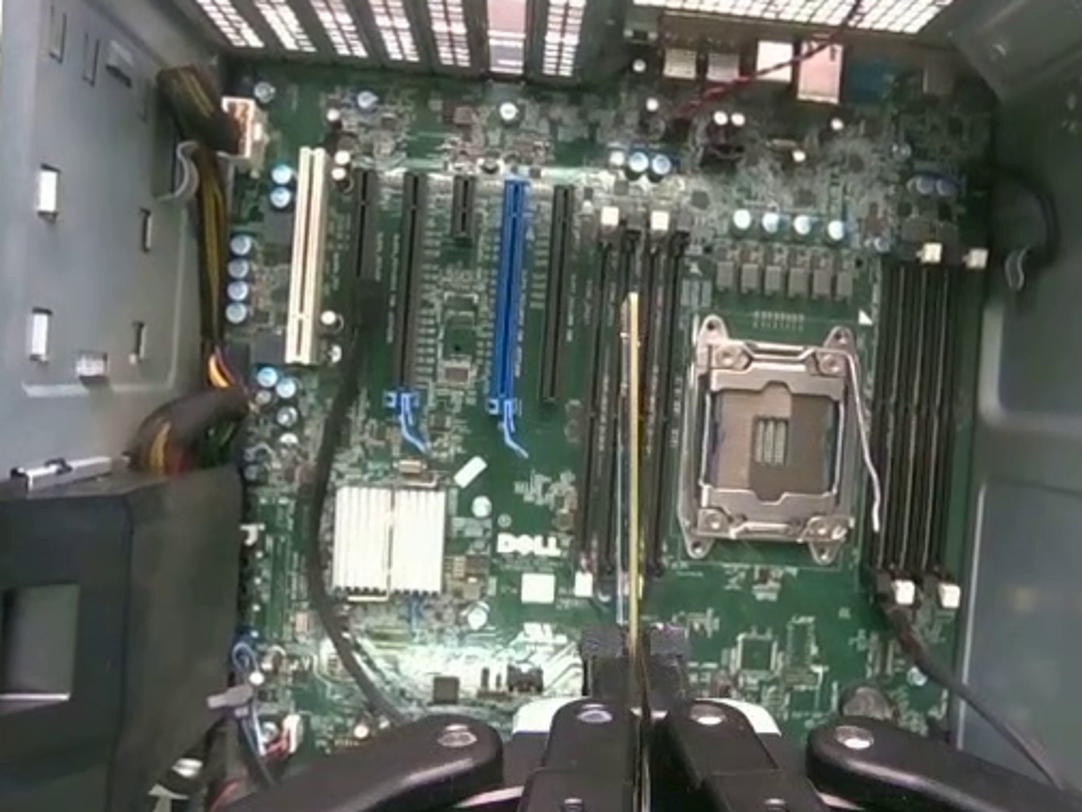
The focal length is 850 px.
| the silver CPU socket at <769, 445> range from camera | 0.362 meters |
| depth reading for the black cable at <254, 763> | 0.263 meters |
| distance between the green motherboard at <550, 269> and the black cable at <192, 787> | 0.238 meters |
